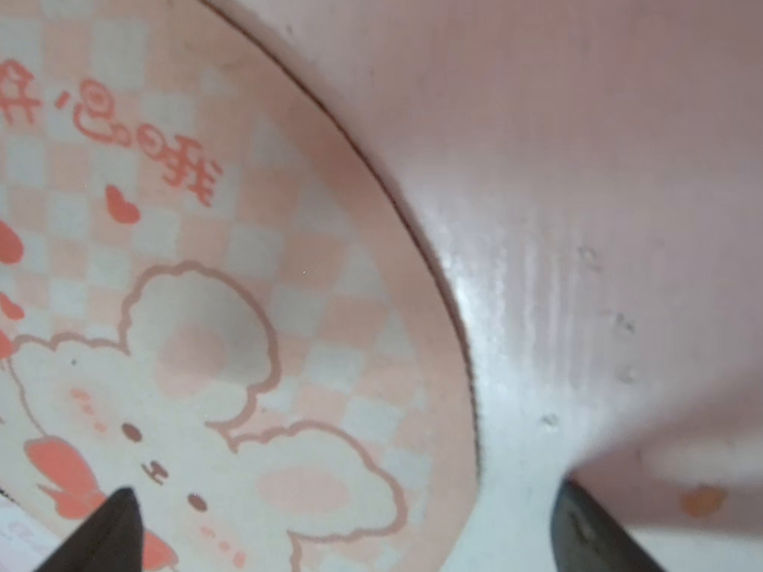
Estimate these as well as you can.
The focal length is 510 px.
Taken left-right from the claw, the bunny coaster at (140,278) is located 2 in to the left.
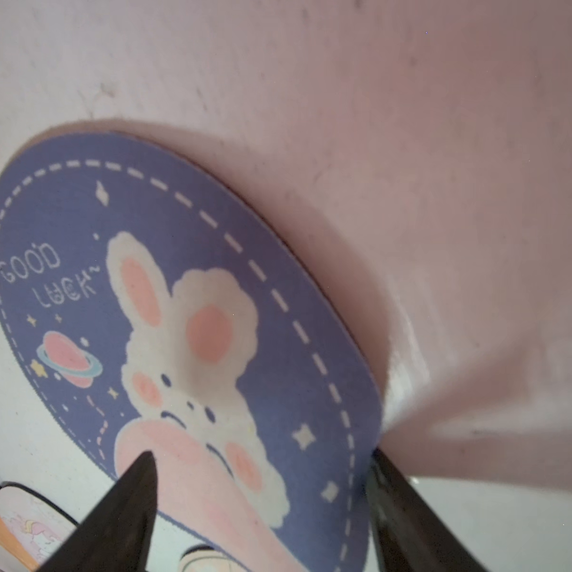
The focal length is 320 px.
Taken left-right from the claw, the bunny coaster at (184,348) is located 1 in to the left.
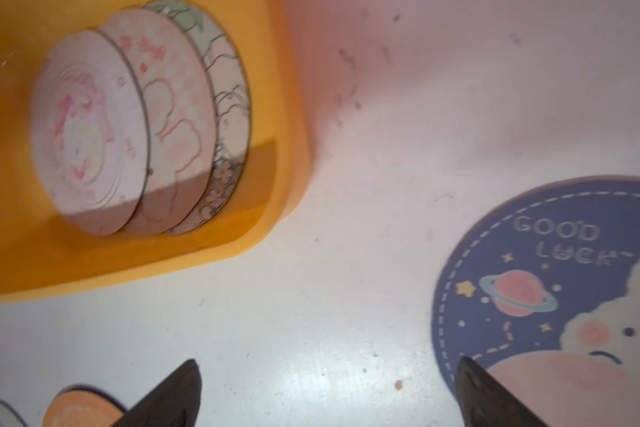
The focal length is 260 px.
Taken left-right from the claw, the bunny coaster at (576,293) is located 6 in to the right.
